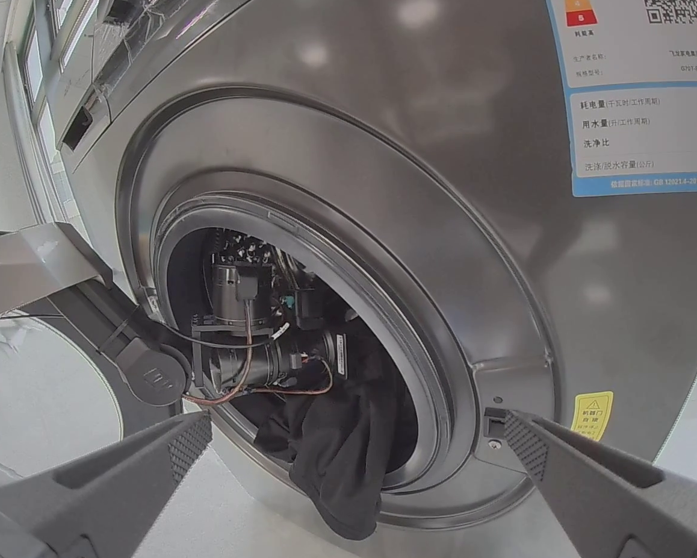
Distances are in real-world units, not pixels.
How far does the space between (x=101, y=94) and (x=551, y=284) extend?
0.34m

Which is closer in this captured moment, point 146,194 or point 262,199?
point 262,199

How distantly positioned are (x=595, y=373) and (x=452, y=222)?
0.10 meters

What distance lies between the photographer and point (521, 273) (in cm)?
11.9

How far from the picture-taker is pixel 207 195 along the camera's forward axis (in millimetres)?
197

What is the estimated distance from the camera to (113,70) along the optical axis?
173mm

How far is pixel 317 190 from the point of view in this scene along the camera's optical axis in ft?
0.49

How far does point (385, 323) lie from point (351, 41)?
0.14 metres

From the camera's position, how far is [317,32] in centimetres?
10.7

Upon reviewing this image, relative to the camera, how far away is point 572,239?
10.1 cm

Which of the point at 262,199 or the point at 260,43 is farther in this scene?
the point at 262,199

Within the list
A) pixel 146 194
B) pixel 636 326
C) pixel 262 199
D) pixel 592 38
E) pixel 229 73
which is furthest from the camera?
pixel 146 194

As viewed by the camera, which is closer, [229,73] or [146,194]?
[229,73]

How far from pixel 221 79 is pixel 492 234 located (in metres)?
0.15

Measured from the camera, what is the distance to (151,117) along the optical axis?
18.3cm

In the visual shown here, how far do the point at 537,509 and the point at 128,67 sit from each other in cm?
43.9

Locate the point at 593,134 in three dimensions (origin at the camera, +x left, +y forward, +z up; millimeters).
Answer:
(-82, 81, 47)

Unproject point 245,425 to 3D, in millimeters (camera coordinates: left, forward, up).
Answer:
(136, 388, -195)

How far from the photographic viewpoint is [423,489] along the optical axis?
0.24m

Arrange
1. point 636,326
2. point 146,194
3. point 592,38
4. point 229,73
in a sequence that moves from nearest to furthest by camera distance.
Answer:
point 592,38 → point 636,326 → point 229,73 → point 146,194

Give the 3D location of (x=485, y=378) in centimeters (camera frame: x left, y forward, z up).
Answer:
(-7.3, 15.7, -5.4)

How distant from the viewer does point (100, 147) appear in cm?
24.1

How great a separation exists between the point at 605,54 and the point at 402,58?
0.07 m
